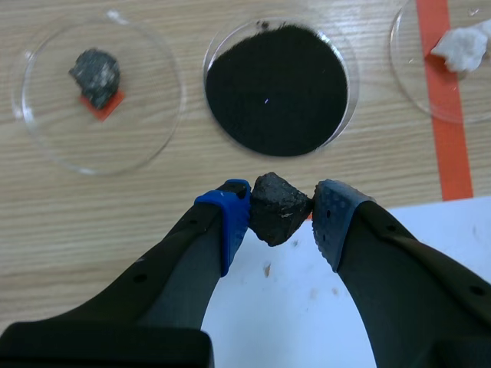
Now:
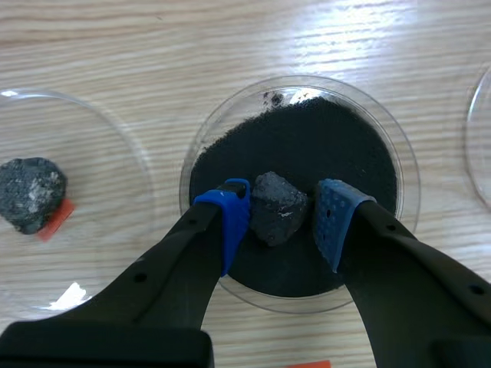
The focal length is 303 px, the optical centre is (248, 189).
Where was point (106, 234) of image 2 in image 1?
[147, 115]
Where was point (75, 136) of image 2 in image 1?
[127, 48]
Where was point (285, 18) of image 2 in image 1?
out of view
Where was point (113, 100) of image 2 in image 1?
[154, 25]
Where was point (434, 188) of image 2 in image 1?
[373, 85]
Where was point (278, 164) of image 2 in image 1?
[267, 66]
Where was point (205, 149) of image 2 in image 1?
[216, 57]
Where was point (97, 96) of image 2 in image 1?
[143, 22]
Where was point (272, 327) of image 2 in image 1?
hidden
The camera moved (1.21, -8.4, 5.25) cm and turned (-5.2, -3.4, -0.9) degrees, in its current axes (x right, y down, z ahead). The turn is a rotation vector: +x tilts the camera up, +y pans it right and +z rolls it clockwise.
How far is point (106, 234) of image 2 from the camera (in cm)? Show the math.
Same point in image 1: (147, 115)
Lens distortion: small
Corrected for the turn = (147, 115) rotated by (5.2, 3.4, 0.9) degrees = (166, 85)
Disparity in y = 85 − 234 = -149 px
Pixels from centre = 85 − 189 = -104 px
Depth = (focal length × move down − pixels from centre × move ahead) / disparity = (303 × (-8.4) − (-104) × 5.25) / (-149) = (-2545.2 − (-546)) / (-149) = -1999.2 / (-149) = 13.4 cm
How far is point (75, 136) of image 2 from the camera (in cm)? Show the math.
Same point in image 1: (127, 48)
Lens distortion: small
Corrected for the turn = (127, 48) rotated by (5.2, 3.4, 0.9) degrees = (145, 15)
Disparity in y = 15 − 136 = -121 px
Pixels from centre = 15 − 189 = -174 px
Depth = (focal length × move down − pixels from centre × move ahead) / disparity = (303 × (-8.4) − (-174) × 5.25) / (-121) = (-2545.2 − (-913.5)) / (-121) = -1631.7 / (-121) = 13.5 cm
